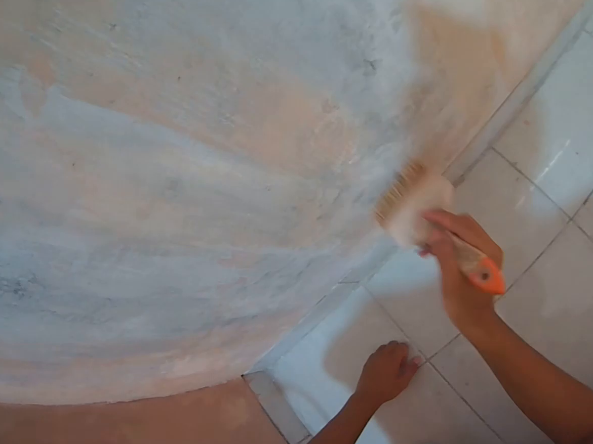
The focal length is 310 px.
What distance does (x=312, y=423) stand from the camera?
69.4 centimetres

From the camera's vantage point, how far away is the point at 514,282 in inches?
18.34

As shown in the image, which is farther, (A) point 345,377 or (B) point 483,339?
(A) point 345,377

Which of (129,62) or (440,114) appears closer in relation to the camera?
(129,62)

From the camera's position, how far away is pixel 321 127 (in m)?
0.272

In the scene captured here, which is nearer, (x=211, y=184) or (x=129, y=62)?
(x=129, y=62)

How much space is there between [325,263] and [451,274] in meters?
0.233

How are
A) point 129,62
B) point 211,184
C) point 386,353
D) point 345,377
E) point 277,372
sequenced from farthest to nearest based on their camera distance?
point 277,372
point 345,377
point 386,353
point 211,184
point 129,62

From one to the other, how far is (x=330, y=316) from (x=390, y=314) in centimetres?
14.5

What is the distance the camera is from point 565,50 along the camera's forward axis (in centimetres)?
39.3

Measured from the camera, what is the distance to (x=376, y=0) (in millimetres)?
190

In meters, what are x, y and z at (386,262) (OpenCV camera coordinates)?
(0.187, 0.087, 0.637)

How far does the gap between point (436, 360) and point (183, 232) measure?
0.539 metres

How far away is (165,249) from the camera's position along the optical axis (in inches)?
10.98

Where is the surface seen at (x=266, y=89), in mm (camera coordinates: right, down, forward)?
(-24, -95, 211)

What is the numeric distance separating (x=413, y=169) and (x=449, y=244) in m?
0.121

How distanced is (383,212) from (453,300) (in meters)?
0.156

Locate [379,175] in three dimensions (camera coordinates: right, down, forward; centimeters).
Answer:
(10.6, -5.9, 38.6)

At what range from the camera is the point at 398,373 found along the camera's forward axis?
0.527 metres

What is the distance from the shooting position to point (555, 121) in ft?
1.387

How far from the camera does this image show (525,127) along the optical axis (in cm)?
46.9

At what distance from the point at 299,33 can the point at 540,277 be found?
56.0 cm

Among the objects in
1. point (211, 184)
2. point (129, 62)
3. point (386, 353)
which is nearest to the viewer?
point (129, 62)
